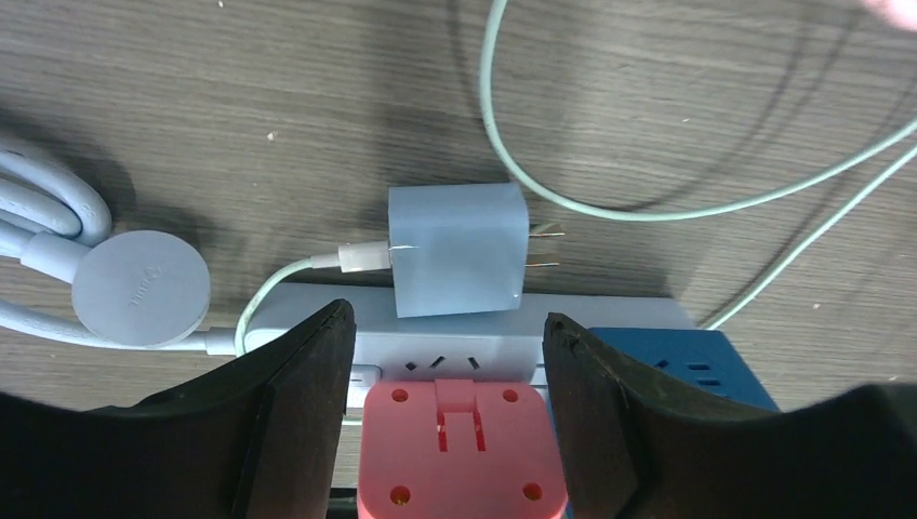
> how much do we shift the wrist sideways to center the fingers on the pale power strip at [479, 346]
Right by 1.1cm
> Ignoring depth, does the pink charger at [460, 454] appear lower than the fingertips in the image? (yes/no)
Yes
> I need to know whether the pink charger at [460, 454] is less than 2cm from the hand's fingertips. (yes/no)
No
